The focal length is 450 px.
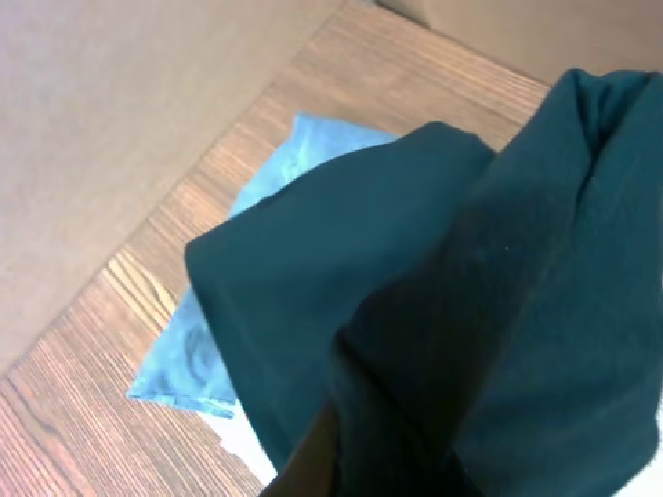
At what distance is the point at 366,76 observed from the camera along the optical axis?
47.1 centimetres

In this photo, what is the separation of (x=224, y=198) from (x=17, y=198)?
17.0cm

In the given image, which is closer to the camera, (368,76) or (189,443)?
(189,443)

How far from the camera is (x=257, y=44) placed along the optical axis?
1.545 feet

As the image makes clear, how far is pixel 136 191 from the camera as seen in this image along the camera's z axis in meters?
0.472

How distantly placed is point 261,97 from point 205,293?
0.281 m

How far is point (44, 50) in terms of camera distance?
0.347 m

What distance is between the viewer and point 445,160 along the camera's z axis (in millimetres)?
280

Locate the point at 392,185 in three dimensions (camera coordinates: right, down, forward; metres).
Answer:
(0.039, -0.040, 0.281)

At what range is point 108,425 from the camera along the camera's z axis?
43.0 centimetres

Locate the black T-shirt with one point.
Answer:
(514, 304)

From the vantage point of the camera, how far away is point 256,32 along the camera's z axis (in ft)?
1.513

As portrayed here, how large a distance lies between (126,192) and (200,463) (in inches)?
10.42

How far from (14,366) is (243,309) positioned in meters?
0.343

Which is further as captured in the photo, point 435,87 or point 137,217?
point 137,217

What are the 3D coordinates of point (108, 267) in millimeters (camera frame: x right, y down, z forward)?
(-232, 20, 495)

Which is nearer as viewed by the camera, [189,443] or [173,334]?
[173,334]

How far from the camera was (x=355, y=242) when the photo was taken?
27.4cm
